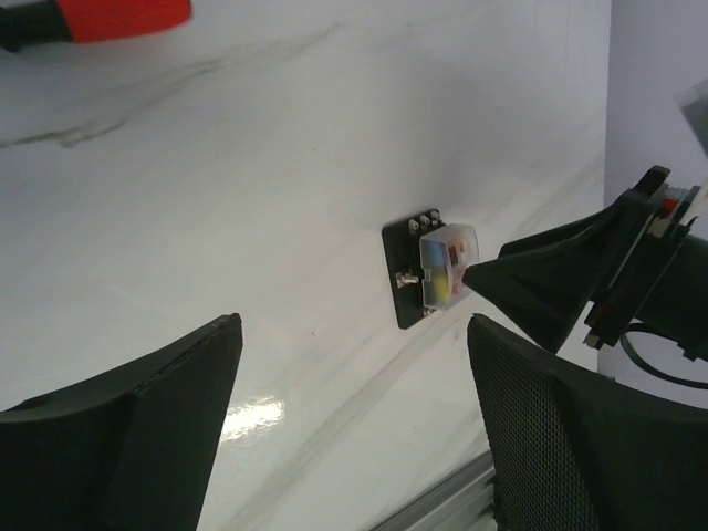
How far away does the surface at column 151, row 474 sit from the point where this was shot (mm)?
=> around 88 mm
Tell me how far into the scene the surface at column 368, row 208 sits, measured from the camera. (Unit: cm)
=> around 32 cm
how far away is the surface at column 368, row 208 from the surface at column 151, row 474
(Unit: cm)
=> around 25 cm
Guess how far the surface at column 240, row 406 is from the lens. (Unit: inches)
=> around 10 in
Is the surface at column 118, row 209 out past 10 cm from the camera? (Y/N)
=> Y
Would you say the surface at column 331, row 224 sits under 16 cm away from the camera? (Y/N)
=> N
